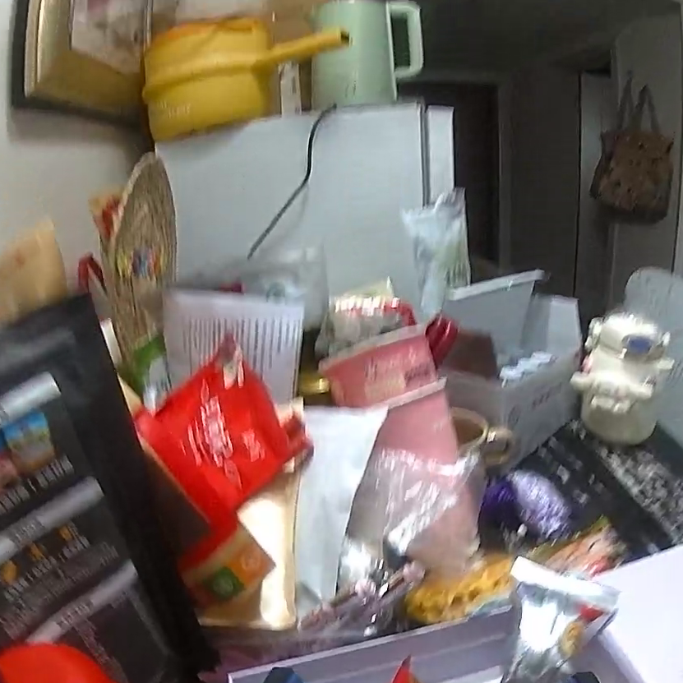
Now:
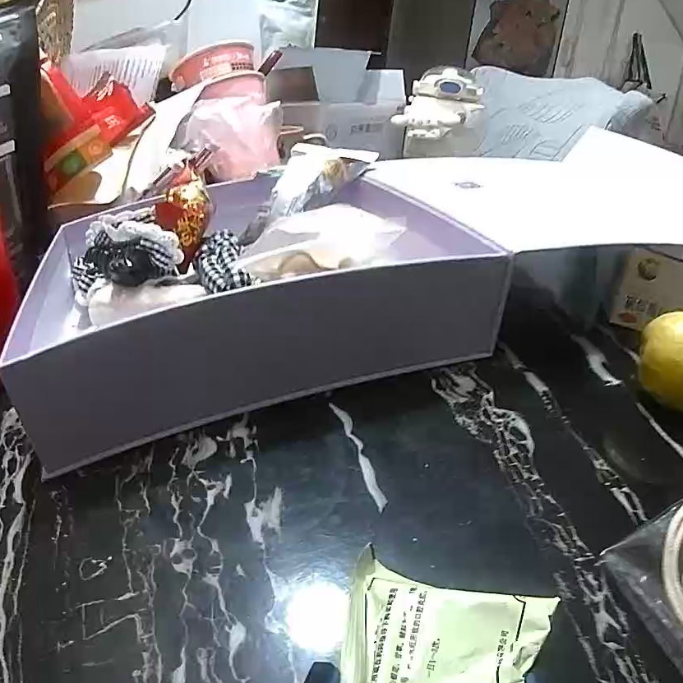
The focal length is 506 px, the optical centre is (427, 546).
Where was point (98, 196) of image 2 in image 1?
[266, 616]
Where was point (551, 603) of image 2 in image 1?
out of view
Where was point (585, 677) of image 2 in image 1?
out of view
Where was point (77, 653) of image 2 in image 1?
out of view
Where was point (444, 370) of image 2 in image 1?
out of view
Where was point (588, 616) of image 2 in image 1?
out of view
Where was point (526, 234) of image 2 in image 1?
out of view
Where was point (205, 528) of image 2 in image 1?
out of view
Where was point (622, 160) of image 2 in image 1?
out of view
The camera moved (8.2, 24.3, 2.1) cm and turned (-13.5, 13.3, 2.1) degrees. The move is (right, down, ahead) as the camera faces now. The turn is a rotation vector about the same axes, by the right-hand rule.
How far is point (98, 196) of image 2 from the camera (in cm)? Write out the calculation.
Match in image 1: (266, 616)
Lens distortion: too large to triangulate
Estimated depth ≈ 25.0 cm
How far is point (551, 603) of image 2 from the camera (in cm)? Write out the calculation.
Match in image 1: out of view, so can't triangulate
Estimated depth ≈ 12.9 cm
